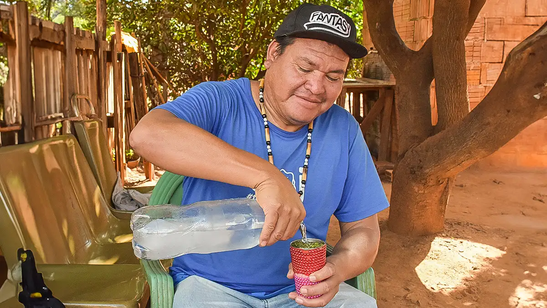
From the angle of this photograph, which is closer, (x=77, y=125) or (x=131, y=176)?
(x=77, y=125)

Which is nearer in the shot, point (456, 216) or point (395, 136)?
point (456, 216)

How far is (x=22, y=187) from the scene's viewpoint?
261 cm

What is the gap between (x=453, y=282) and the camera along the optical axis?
4.32 meters

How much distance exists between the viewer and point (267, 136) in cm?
215

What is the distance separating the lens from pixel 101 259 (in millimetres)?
3279

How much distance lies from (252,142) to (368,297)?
79cm

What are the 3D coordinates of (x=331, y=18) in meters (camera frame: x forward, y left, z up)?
(2.01, -0.23, 0.54)

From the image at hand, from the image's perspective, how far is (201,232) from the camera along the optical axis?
1.89 m

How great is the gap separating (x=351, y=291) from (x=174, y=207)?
31.3 inches

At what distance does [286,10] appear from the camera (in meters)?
8.80

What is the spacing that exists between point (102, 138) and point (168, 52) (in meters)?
6.44

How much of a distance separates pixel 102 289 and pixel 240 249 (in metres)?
0.84

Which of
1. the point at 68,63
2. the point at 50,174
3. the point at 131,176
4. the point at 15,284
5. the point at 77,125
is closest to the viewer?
the point at 15,284

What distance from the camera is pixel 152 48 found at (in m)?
10.2

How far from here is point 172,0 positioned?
791 centimetres

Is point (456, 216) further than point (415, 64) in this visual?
Yes

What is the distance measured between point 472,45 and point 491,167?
6.67ft

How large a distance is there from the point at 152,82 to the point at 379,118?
4.24m

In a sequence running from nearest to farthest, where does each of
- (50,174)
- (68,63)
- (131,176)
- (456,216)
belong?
(50,174), (68,63), (456,216), (131,176)

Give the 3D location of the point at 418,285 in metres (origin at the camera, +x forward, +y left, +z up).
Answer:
(4.26, -1.22, -1.10)

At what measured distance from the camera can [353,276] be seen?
203cm

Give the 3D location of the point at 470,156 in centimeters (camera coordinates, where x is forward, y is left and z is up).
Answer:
(440, -171, -2)
